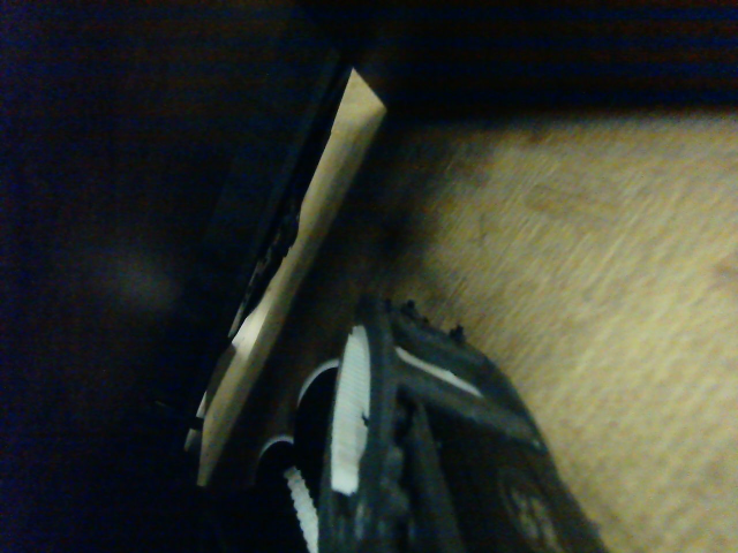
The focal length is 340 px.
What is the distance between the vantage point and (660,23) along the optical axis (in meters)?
0.069

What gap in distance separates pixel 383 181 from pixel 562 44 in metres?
0.123

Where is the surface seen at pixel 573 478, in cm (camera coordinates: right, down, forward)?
(4.7, 4.7, 7.0)

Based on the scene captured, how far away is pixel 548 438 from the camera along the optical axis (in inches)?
3.06

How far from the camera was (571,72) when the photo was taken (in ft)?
0.319

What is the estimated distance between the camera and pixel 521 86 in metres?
0.119

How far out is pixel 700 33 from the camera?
0.065 metres

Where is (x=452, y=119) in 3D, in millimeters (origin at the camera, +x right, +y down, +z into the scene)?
(51, -65, 167)

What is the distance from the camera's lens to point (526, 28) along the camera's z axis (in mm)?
96

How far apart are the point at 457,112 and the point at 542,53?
0.068 m

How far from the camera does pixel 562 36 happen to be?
9.0 centimetres

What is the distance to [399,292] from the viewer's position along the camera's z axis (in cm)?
14.9

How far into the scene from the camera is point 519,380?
8.8cm

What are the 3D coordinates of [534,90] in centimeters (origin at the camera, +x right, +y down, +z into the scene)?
(6.3, -5.4, 11.5)
